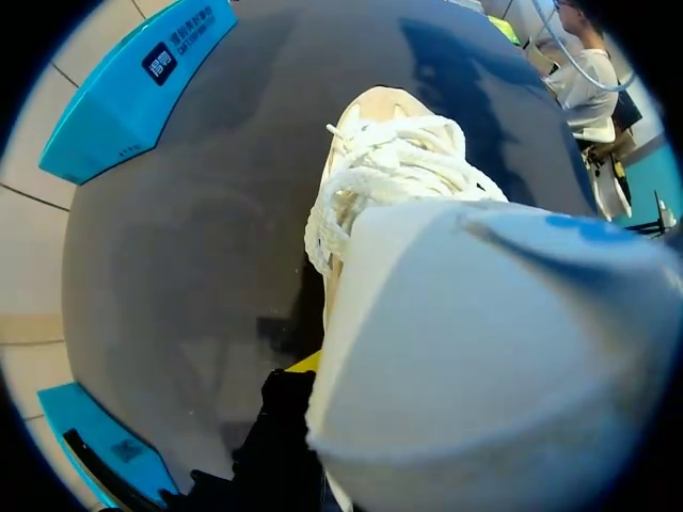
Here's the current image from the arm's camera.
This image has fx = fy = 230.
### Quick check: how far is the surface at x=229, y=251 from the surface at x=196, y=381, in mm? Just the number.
127

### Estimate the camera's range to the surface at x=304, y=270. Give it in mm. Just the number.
165

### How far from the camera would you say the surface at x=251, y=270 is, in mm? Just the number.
166

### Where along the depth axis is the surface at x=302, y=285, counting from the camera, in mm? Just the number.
164

